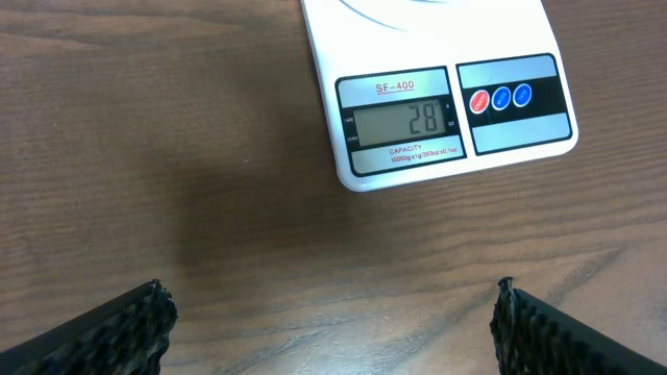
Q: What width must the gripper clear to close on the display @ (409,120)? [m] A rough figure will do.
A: 0.02 metres
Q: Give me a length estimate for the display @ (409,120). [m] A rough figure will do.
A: 0.05 metres
